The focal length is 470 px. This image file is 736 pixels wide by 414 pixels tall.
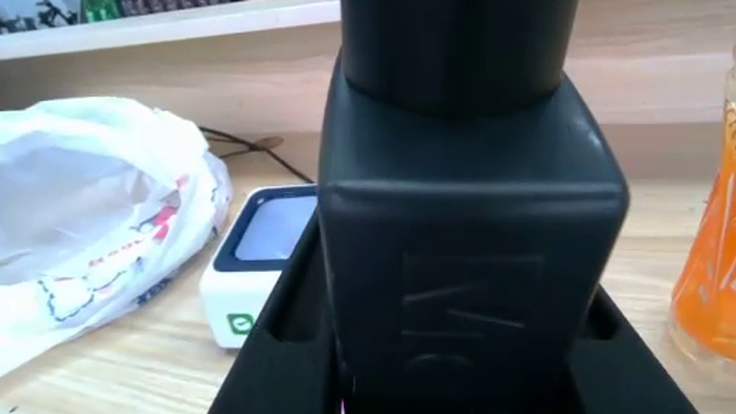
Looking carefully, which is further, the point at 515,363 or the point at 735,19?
the point at 735,19

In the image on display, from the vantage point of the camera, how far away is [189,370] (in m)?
0.32

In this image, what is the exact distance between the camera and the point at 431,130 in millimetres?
61

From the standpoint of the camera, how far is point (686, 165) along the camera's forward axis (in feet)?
1.38

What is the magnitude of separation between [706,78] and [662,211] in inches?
7.16

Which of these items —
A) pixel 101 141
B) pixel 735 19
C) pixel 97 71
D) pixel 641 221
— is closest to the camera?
pixel 641 221

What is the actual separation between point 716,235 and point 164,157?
499 mm

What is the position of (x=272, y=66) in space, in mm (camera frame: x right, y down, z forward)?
(-128, -189, 638)

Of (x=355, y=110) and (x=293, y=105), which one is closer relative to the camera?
(x=355, y=110)

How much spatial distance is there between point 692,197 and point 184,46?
2.093 ft

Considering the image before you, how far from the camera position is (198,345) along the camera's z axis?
336mm

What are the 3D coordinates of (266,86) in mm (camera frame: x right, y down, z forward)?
(-140, -167, 658)

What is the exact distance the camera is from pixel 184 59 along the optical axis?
676mm

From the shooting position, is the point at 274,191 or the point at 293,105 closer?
the point at 274,191

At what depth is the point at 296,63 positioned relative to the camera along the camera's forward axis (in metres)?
0.62

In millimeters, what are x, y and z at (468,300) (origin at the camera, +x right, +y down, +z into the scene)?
(13, 13, 61)

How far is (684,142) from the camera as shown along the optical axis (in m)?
0.45

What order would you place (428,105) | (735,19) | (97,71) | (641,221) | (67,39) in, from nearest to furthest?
(428,105), (641,221), (735,19), (67,39), (97,71)

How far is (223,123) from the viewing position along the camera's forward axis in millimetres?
720

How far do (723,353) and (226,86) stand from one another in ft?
2.12

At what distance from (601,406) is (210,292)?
0.900ft

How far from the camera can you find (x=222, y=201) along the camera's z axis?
1.525 feet
